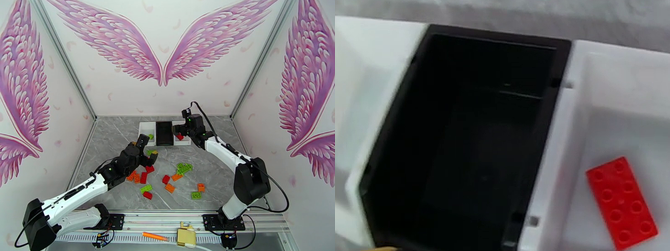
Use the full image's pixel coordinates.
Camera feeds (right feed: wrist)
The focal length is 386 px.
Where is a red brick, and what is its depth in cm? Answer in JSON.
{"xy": [623, 202], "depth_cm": 25.9}
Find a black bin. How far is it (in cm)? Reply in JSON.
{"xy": [487, 43], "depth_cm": 27.7}
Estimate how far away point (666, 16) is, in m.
0.364
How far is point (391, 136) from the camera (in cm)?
24.8
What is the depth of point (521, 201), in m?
0.213
